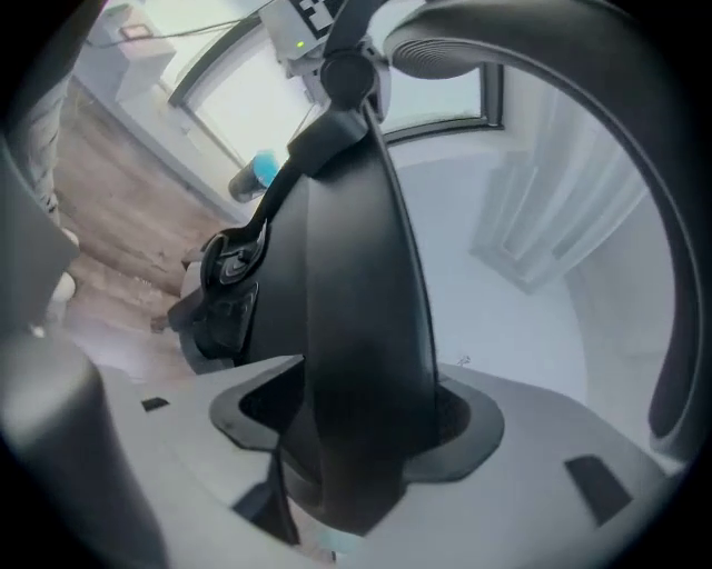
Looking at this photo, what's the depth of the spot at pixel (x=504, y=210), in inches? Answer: ~37.9 in
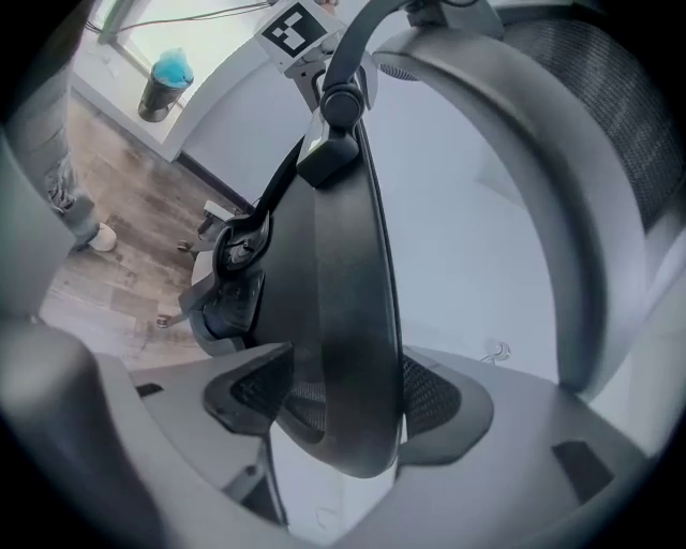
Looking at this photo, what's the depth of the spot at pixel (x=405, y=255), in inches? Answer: ~29.7 in
